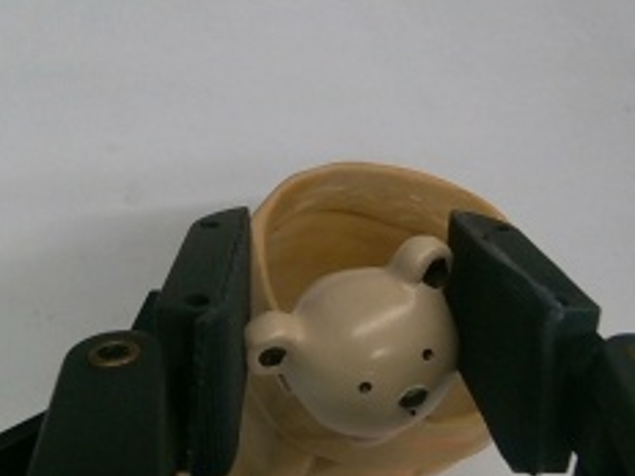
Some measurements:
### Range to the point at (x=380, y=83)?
Depth: 27.5cm.

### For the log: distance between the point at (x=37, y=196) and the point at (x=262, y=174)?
Roughly 7.9cm in a straight line.

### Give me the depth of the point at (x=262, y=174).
It's about 22.6cm away.

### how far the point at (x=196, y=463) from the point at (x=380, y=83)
Around 22.5cm.

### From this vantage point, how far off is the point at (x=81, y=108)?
I'd say 20.9cm.

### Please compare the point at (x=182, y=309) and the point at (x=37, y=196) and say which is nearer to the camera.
Should be the point at (x=182, y=309).

